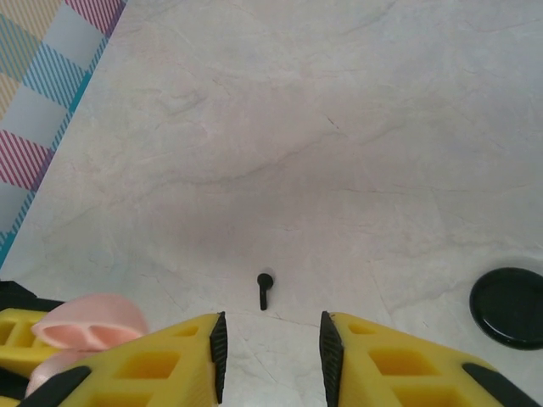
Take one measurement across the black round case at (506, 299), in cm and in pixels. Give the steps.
Actual size ≈ 4.7 cm
Edge pixels: (506, 267), (506, 345)
Size in the image = 345 - 267 = 78 px
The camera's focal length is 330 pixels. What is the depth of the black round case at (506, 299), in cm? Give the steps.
Depth = focal length · actual size / size in the image = 330 · 4.7 / 78 = 19.9 cm
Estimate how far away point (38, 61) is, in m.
0.606
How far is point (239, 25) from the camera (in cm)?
45.2
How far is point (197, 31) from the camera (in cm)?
49.7
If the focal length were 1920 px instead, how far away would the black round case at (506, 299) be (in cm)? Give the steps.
Depth = focal length · actual size / size in the image = 1920 · 4.7 / 78 = 115.7 cm
